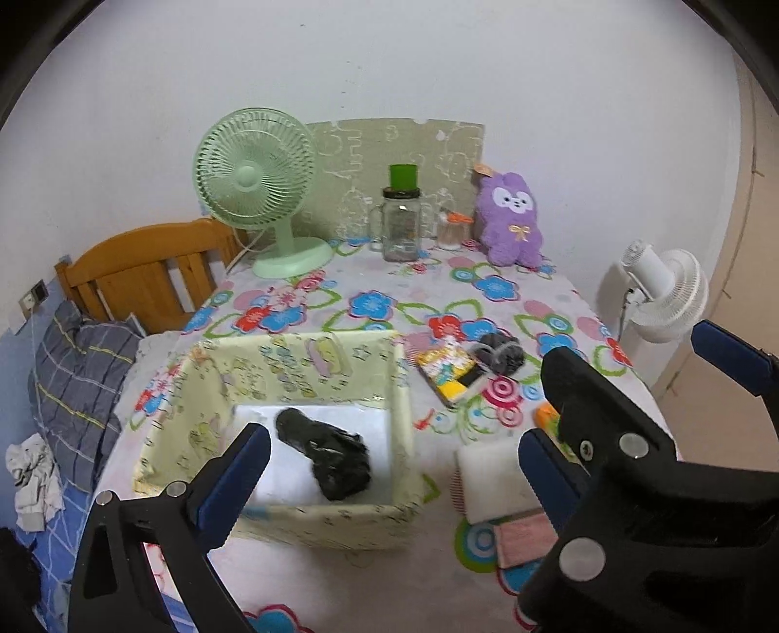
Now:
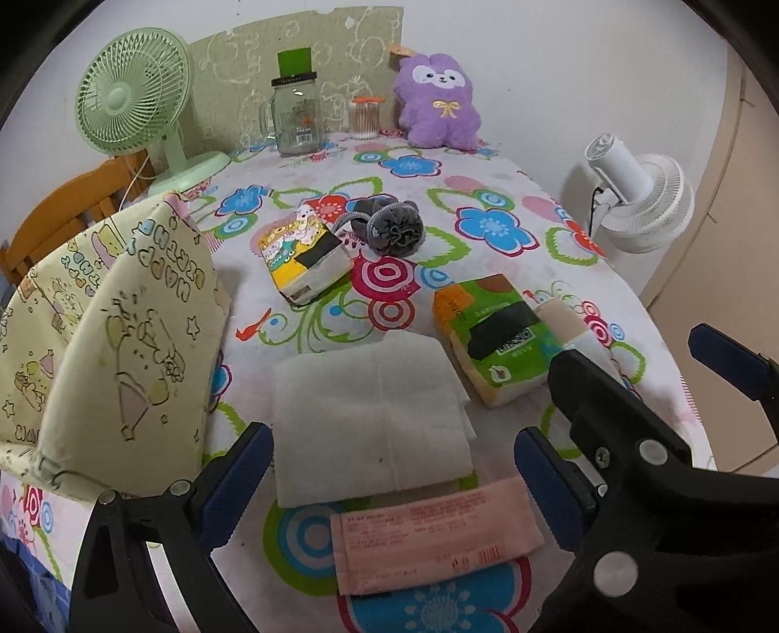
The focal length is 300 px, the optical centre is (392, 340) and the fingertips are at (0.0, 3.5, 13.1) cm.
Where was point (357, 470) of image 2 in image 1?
[511, 500]
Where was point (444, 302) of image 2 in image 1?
[541, 411]
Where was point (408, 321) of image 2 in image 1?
[520, 421]
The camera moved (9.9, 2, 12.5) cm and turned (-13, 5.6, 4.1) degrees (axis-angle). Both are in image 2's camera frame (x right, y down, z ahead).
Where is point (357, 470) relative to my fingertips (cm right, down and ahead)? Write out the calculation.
Match in image 1: (511, 500)
Lens distortion: too large to triangulate
Depth ≈ 11.7 cm
Right of the camera ≈ -1.5 cm
Down from the camera ≈ 5.4 cm
From the fingertips = (right, down, depth) - fingertips = (-1.5, 5.4, 11.7) - (0.0, 3.5, 13.1) = (-1.5, 1.9, -1.4) cm
Between the fingers? maybe
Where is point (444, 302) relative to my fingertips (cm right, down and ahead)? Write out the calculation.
Match in image 1: (541, 411)
Lens distortion: too large to triangulate
Depth ≈ 16.7 cm
Right of the camera = (x - centre x) * depth / focal length = (444 - 392) * 16.7 / 300 = 2.9 cm
Down from the camera = (y - centre y) * depth / focal length = (302 - 340) * 16.7 / 300 = -2.1 cm
From the fingertips = (right, down, depth) - fingertips = (2.9, -2.1, 16.7) - (0.0, 3.5, 13.1) = (2.9, -5.6, 3.6) cm
Between the fingers? no
